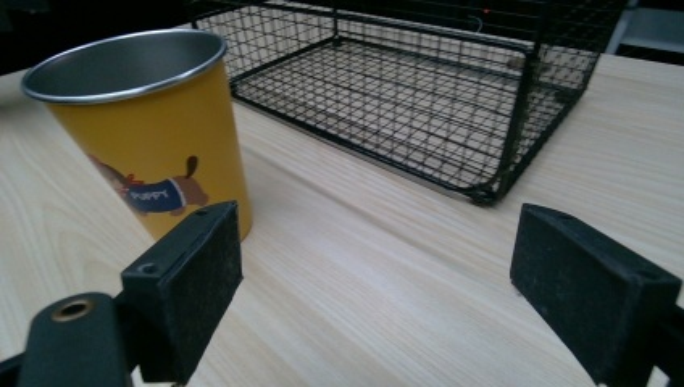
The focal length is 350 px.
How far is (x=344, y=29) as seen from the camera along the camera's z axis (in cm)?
52.5

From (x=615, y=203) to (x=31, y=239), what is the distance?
38.7 centimetres

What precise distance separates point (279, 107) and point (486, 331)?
0.896 feet

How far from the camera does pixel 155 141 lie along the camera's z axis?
14.8cm

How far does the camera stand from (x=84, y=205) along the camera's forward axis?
10.08 inches

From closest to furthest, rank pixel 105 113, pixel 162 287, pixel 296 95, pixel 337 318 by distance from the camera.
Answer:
pixel 162 287 < pixel 105 113 < pixel 337 318 < pixel 296 95

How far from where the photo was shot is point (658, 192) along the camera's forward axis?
0.23m

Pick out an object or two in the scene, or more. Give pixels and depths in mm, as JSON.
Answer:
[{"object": "cup", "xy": [147, 121], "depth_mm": 141}]

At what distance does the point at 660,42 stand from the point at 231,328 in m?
1.96

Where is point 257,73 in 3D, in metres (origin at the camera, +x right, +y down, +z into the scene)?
(-0.100, -0.143, 0.417)

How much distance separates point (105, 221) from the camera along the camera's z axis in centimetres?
24.2

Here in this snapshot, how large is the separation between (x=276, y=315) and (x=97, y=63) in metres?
0.16

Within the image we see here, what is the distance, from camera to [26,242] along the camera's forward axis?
0.23 metres

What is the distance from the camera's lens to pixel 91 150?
15.1 centimetres

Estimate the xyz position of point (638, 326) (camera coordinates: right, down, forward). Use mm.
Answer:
(51, 23, 60)

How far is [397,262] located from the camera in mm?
204

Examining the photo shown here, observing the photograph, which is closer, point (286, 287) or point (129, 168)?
point (129, 168)
